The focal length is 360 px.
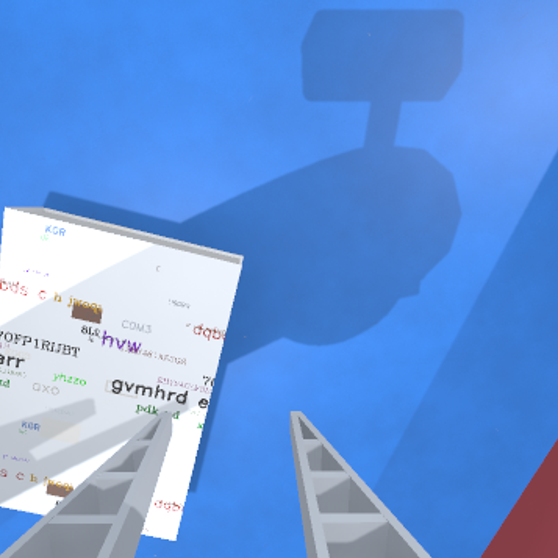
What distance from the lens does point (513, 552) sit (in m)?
0.308

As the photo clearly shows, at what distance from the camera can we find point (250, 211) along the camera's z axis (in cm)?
22.3

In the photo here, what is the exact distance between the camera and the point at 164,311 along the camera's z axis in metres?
0.194

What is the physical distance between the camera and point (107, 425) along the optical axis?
205 millimetres

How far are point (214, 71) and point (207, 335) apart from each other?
149mm

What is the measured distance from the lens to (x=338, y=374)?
24.9 cm

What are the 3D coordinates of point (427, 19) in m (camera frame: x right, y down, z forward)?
(0.079, -0.143, 0.211)

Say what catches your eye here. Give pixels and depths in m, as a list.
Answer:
- book (97,357): 0.196 m

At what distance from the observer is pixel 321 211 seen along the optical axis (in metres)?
0.227

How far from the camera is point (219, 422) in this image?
0.249 meters

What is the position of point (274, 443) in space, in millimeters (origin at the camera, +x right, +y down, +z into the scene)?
(-6, 117, 256)

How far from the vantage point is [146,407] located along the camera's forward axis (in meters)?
0.204
